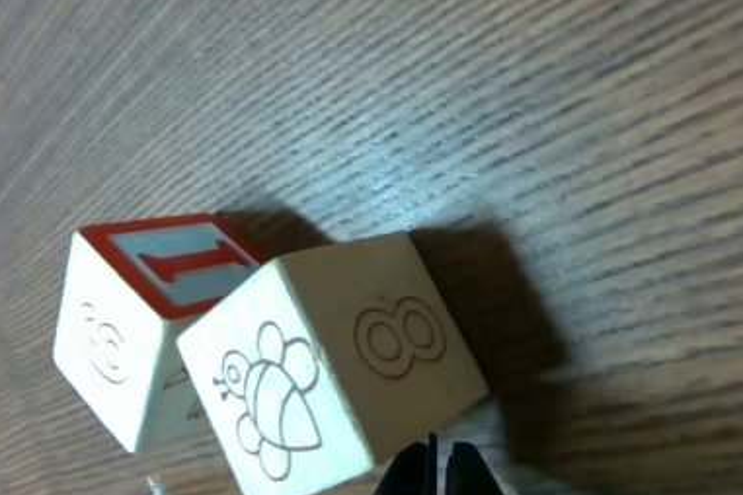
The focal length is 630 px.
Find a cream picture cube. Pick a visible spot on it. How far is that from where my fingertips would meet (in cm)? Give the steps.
Where the fingertips would meet: pixel (439, 471), depth ~ 9.5 cm
Cream picture cube: pixel (326, 357), depth ~ 8.2 cm
Ahead = object depth - fingertip depth = 8.2 - 9.5 = -1.3 cm
Right of the fingertips ~ -1.5 cm
Down from the fingertips ~ -2.0 cm
Straight-line distance = sqrt(ahead**2 + right**2 + down**2) = sqrt((-1.3)**2 + (-1.5)**2 + (-2.0)**2) = 2.8 cm
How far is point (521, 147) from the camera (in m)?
0.10
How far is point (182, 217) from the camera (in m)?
0.13
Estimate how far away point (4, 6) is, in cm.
17.6
